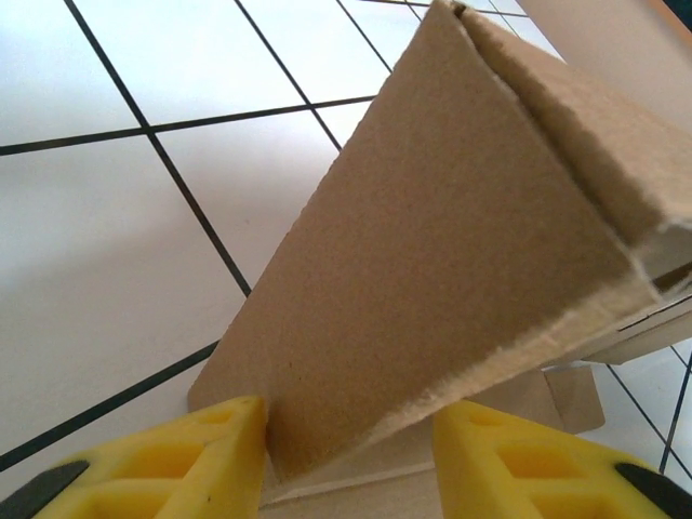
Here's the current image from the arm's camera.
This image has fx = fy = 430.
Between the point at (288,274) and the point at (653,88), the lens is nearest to the point at (288,274).
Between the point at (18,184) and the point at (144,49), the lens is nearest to the point at (18,184).
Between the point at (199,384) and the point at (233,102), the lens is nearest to the point at (199,384).
